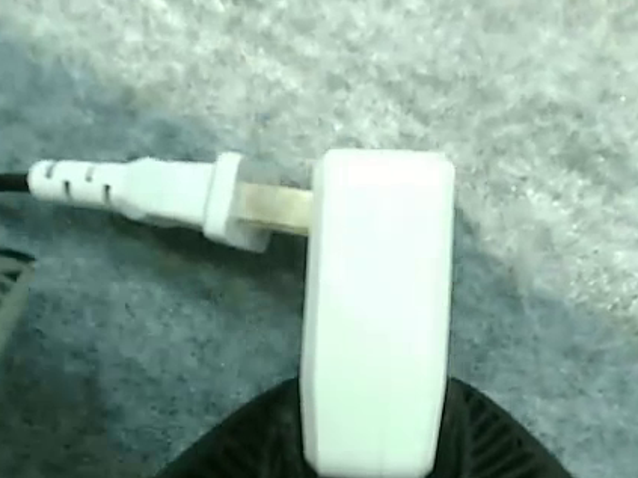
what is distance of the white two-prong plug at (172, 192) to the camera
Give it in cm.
12.7 cm
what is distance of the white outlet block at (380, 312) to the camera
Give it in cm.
10.5 cm
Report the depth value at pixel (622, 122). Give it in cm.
12.4 cm
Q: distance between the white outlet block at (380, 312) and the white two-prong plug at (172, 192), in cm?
4.6 cm
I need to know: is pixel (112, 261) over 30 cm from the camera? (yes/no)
no
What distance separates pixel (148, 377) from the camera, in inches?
5.7 in
